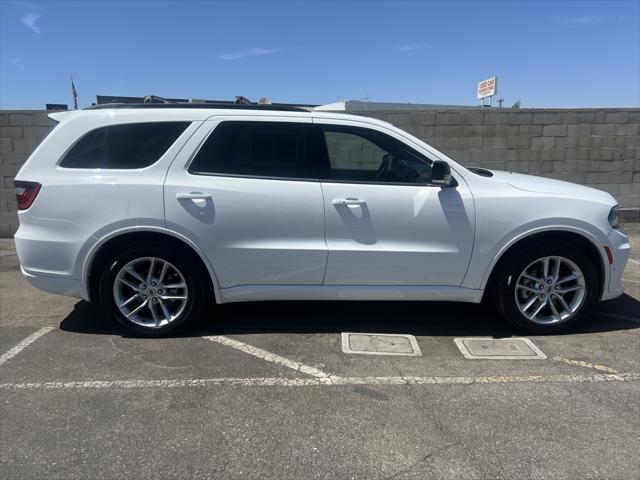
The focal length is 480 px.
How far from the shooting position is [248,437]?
108 inches

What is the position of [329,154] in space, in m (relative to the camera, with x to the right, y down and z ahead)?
(0.08, -0.74, 4.13)

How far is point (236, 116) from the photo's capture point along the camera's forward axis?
405cm

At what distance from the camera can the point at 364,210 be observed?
3.94 metres

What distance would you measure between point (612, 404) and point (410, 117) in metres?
6.42

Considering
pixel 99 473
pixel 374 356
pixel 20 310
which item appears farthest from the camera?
pixel 20 310

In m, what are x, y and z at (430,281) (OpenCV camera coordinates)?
(0.94, 0.35, 4.07)

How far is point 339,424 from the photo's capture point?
2.87 metres

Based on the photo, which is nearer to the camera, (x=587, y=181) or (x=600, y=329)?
(x=600, y=329)

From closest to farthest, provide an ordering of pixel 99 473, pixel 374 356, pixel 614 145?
1. pixel 99 473
2. pixel 374 356
3. pixel 614 145

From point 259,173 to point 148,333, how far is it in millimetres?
1662

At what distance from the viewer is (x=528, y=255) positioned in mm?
4020

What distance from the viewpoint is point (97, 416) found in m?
2.95

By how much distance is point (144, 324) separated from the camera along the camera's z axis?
4.11 m

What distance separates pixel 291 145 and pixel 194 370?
6.40 feet

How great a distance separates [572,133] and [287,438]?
8.44 m

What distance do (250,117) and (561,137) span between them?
708 centimetres

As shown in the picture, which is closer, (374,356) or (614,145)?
(374,356)

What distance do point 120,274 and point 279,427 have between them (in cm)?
201

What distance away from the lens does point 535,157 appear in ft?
29.3

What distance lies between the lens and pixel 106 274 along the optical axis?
13.1 ft

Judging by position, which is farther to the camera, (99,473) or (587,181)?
(587,181)

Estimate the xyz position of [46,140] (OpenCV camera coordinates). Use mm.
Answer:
(-2279, -829, 4004)
